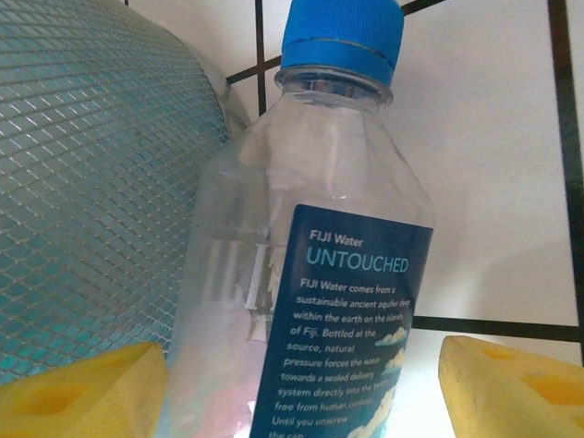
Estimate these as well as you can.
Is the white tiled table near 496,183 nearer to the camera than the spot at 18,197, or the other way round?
spot at 18,197
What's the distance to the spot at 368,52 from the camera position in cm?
8.6
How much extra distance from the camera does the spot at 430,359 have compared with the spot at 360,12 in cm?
2.4
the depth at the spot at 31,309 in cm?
8.4
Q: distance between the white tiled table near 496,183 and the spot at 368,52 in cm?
5.1
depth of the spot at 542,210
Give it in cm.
9.5
